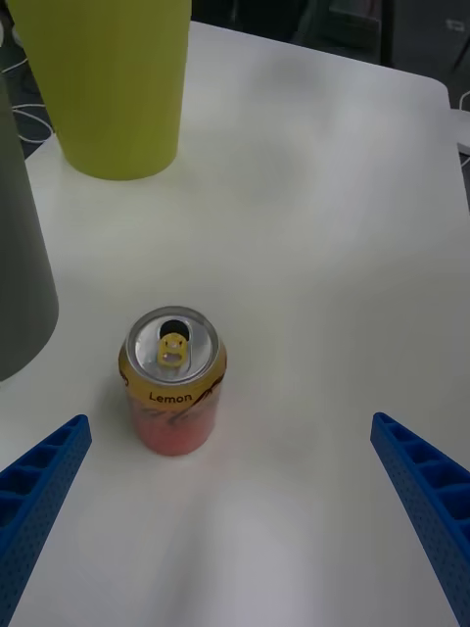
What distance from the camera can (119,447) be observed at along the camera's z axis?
0.309 metres

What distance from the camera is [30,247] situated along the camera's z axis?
0.948 feet

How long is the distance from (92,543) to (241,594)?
0.358ft

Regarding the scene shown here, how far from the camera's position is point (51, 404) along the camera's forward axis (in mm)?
323

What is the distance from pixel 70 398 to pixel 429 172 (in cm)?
60.7

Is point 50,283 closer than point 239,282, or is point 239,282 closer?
point 50,283

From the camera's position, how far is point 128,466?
0.301 meters

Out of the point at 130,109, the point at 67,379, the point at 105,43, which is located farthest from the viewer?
the point at 130,109

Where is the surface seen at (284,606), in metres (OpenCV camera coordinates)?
(0.035, 0.198, 0.260)

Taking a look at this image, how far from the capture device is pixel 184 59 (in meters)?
0.450

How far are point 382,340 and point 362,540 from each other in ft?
0.629

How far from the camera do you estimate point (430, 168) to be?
0.615m

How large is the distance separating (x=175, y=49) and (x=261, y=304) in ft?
0.965

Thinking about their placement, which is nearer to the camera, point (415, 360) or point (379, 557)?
point (379, 557)

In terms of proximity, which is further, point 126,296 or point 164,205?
point 164,205

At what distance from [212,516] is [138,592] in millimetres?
67

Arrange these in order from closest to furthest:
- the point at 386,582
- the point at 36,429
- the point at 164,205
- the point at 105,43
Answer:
1. the point at 386,582
2. the point at 36,429
3. the point at 105,43
4. the point at 164,205

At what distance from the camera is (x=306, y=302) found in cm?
42.0

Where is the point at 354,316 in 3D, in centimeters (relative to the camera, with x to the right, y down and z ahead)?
(13.1, 0.1, 41.5)

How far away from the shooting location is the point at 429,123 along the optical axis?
70.8cm

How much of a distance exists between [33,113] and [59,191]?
185.7cm

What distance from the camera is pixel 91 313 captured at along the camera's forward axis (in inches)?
15.00

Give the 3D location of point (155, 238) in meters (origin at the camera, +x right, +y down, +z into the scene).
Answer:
(-0.092, -0.090, 0.452)
